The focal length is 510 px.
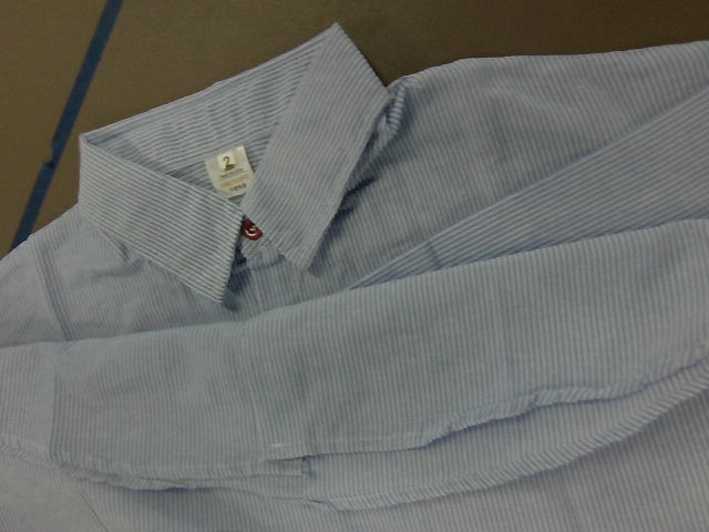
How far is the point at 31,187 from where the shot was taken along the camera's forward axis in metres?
0.30

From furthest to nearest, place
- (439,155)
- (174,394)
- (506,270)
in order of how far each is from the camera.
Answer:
(174,394) > (439,155) > (506,270)

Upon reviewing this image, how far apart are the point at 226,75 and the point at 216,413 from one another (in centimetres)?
17.3

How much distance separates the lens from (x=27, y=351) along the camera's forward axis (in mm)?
295

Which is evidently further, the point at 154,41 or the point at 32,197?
the point at 32,197

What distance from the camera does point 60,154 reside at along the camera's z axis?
0.966 feet

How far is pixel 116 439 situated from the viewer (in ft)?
0.90

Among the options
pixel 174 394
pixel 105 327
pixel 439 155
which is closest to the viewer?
pixel 439 155

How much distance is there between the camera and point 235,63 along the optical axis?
263 millimetres

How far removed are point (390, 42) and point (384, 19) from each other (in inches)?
0.45

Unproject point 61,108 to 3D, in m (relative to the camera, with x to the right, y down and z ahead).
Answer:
(-0.168, -0.089, 0.292)

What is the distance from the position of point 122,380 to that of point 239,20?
0.20 m

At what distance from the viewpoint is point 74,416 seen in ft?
0.92

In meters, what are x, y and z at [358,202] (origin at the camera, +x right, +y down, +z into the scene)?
(0.001, -0.030, 0.250)

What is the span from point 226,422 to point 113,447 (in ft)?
0.23

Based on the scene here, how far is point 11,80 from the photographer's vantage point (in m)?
0.30

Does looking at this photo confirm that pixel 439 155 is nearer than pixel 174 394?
Yes

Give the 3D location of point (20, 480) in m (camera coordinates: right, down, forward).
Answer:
(-0.201, 0.130, 0.305)

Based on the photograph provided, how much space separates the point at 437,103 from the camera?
0.24 meters

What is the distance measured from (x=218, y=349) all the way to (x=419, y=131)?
14.6 cm

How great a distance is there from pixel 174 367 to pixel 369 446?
0.359ft

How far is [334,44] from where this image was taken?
24.8 centimetres

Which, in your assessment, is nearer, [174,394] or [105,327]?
[174,394]
